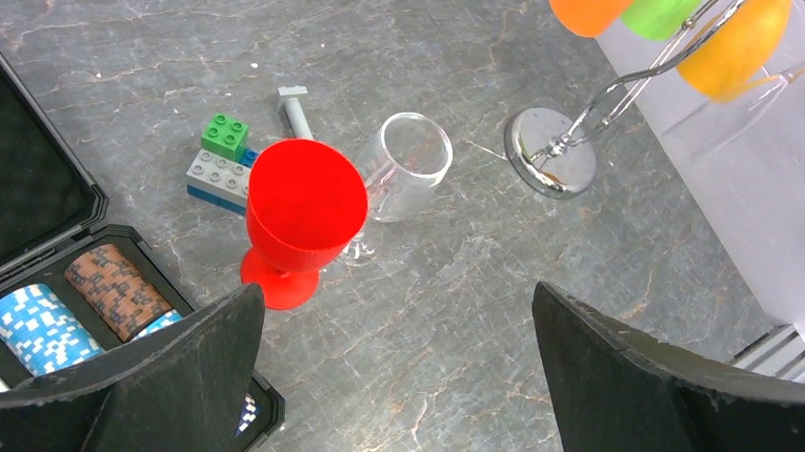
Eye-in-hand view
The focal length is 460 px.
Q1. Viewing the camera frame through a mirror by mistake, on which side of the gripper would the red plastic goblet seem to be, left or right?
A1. Right

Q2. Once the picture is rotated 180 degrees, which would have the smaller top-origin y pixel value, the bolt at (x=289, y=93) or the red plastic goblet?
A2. The red plastic goblet

